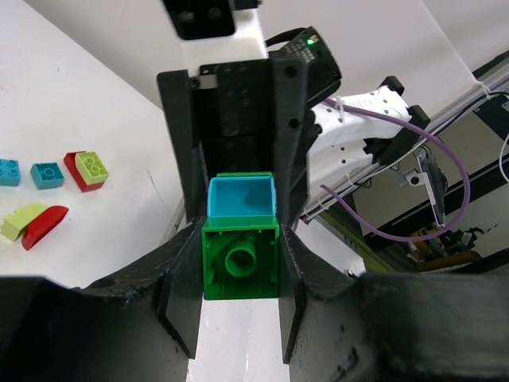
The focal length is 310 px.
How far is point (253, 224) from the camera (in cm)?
12.8
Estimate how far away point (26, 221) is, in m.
0.377
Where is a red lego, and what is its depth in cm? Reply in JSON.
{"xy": [52, 216], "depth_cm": 40.3}
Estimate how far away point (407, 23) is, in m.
0.629
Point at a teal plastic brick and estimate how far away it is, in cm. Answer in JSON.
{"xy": [46, 174], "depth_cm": 44.2}
